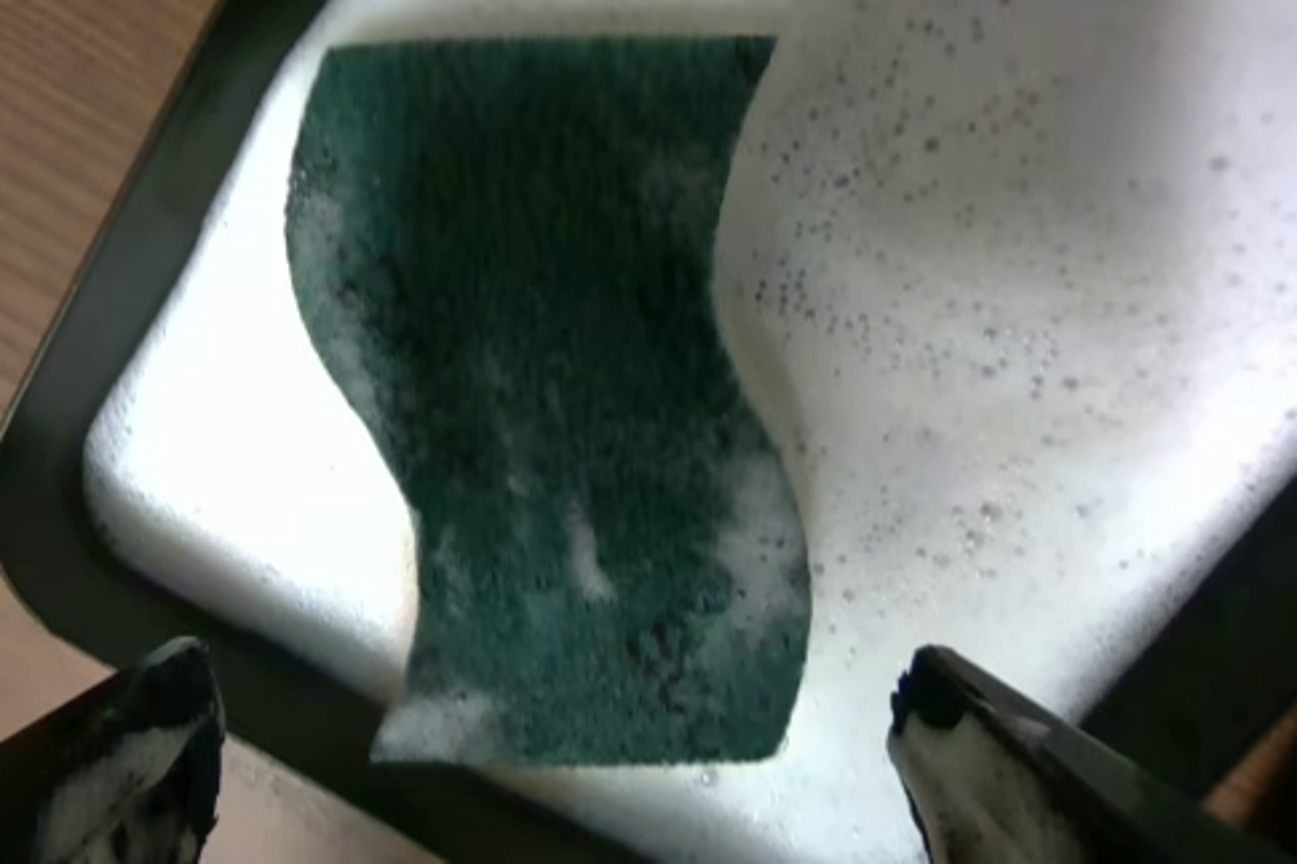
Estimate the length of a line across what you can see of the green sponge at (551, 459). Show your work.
True size ~ 12.7 cm
Endpoints: (521, 38), (573, 766)
Size in the image = sqrt((573 - 521)**2 + (766 - 38)**2) = 730 px
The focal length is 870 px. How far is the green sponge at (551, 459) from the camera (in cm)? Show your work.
Distance = focal length * true size / size in the image = 870 * 12.7 / 730 = 15.1 cm
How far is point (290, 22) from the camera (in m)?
0.157
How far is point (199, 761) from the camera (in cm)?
9.5
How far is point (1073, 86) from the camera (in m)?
0.149
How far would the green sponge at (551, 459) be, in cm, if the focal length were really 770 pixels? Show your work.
Distance = focal length * true size / size in the image = 770 * 12.7 / 730 = 13.4 cm
